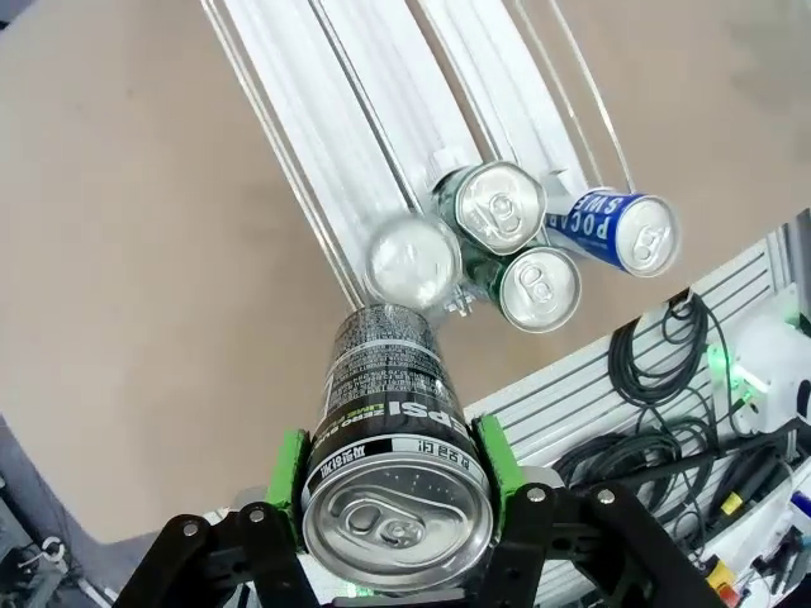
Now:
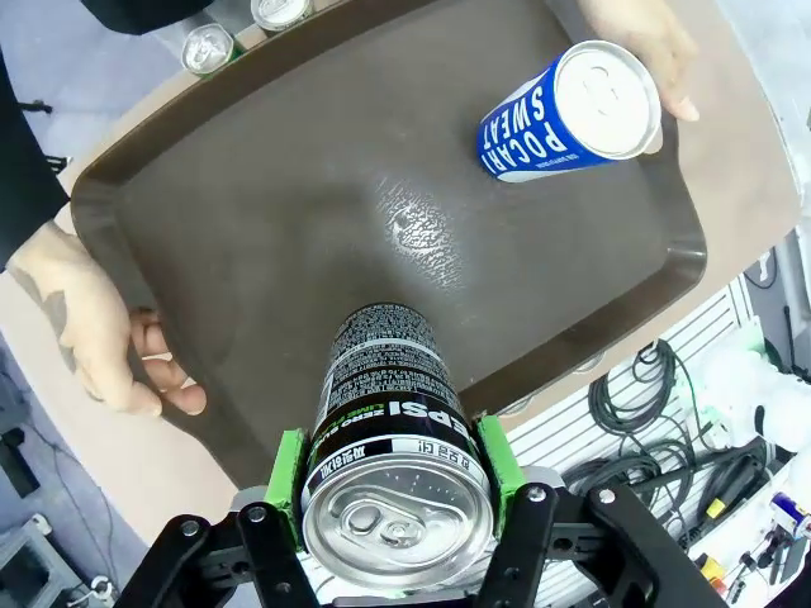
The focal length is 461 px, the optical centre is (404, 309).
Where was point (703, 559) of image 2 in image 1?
[714, 561]
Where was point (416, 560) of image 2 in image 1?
moved
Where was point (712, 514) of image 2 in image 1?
[727, 511]
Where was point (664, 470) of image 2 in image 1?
[684, 454]
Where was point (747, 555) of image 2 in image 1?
[759, 559]
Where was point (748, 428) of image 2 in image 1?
[783, 410]
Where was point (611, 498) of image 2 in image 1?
on the gripper
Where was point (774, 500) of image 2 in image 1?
[793, 500]
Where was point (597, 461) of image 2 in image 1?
[611, 436]
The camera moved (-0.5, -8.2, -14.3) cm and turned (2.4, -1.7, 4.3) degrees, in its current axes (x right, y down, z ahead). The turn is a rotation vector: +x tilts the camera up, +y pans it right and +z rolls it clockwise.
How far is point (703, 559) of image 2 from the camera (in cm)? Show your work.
In image 1: (714, 561)
Lens distortion: too large to triangulate
Depth by eye: about 74.9 cm
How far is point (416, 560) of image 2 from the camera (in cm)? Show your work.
In image 1: it moved, so can't triangulate
Depth by eye: about 11.3 cm
